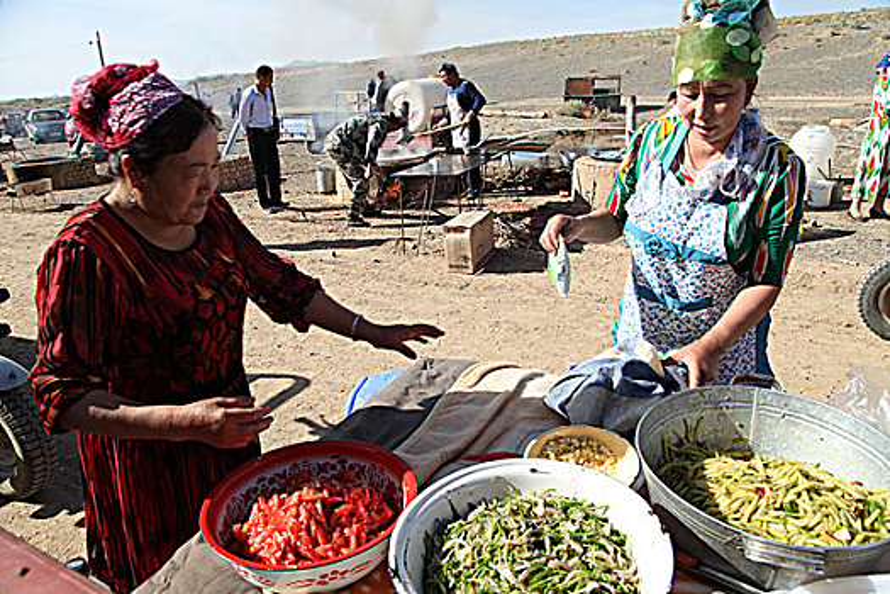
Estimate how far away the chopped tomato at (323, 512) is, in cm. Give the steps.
Endpoints: (229, 537), (397, 509)
True span ≈ 41.4 cm
Span in the image = √((397 - 229)² + (537 - 509)²) = 170 px
Focal length ≈ 570 px
Distance = focal length · true span / span in the image = 570 · 41.4 / 170 = 138.8 cm
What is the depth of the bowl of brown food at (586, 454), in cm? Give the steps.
Endpoints: (526, 446), (643, 481)
True span ≈ 36.0 cm
Span in the image = √((643 - 526)² + (481 - 446)²) = 122 px
Distance = focal length · true span / span in the image = 570 · 36.0 / 122 = 168.2 cm
